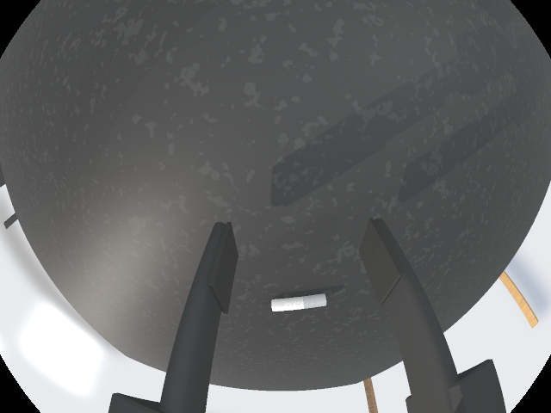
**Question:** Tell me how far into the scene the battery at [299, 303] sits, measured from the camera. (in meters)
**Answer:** approximately 0.139 m

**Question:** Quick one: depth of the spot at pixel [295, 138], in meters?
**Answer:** approximately 0.088 m

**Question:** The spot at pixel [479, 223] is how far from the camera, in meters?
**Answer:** approximately 0.115 m

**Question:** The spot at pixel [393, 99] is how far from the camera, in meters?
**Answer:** approximately 0.075 m

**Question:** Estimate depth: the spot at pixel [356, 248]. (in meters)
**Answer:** approximately 0.122 m

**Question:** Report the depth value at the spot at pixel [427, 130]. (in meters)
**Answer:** approximately 0.081 m

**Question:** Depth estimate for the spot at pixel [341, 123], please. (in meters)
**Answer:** approximately 0.083 m

